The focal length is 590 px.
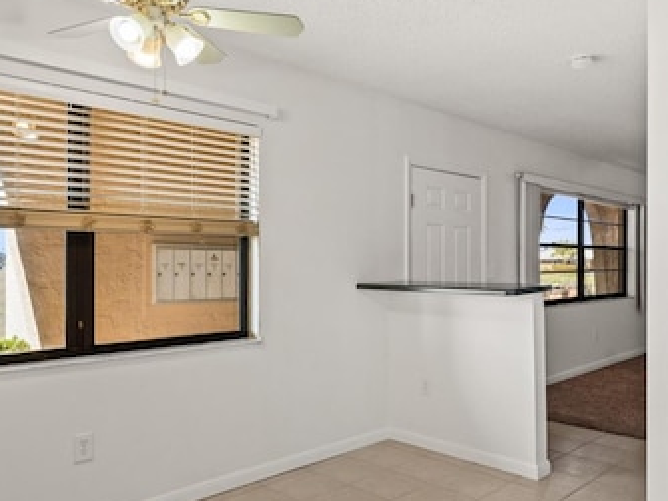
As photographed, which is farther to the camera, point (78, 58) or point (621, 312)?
point (621, 312)

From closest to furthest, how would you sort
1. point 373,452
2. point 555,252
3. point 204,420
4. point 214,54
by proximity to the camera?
point 214,54
point 204,420
point 373,452
point 555,252

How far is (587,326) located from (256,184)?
4363 millimetres

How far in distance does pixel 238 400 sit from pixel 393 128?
2.17 metres

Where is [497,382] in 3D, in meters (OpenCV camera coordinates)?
(1.00, 0.80, 3.49)

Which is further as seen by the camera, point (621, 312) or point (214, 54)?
point (621, 312)

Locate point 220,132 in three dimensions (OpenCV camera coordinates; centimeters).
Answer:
(-61, -65, 339)

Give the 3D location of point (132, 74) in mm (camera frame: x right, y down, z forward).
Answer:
(-961, -849, 3035)

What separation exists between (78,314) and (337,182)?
1734 mm

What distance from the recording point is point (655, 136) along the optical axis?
7.17 ft

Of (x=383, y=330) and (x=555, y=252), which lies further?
(x=555, y=252)

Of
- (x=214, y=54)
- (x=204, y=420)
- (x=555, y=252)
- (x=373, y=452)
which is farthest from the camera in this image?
(x=555, y=252)

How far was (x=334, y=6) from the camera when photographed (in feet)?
9.25

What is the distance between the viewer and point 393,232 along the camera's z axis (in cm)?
428

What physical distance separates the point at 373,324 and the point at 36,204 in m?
2.18

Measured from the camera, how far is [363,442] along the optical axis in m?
3.98

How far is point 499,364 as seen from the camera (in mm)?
3484

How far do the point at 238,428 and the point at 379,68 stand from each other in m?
2.28

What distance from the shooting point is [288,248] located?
3636mm

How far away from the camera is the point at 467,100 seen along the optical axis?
171 inches

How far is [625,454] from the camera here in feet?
11.9

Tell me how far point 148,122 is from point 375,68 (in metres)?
1.38

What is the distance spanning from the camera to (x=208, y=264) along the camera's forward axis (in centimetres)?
344
